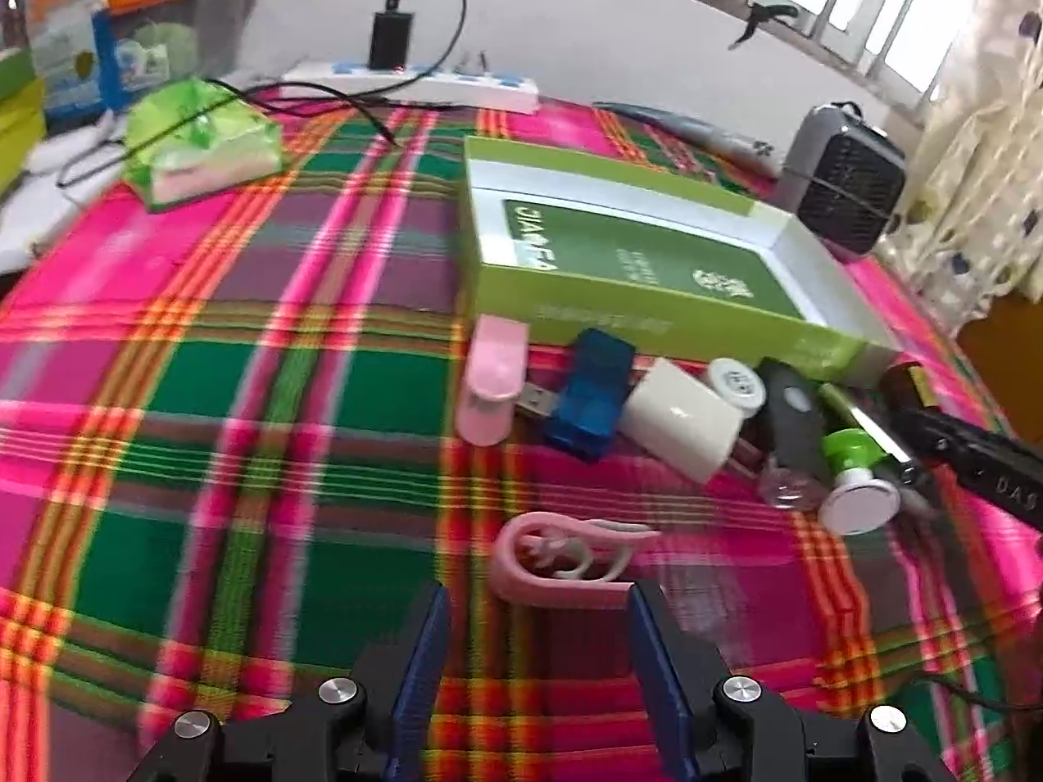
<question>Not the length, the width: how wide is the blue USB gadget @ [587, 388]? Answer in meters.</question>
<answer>about 0.02 m</answer>
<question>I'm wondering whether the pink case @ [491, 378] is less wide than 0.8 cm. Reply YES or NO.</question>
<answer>NO</answer>
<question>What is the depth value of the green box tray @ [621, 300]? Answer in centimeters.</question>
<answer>about 18 cm</answer>
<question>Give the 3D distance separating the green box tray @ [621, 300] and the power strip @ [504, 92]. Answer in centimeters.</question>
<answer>about 36 cm</answer>
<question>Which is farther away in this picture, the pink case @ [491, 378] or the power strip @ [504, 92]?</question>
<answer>the power strip</answer>
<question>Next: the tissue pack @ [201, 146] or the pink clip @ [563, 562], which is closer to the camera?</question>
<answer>the pink clip</answer>
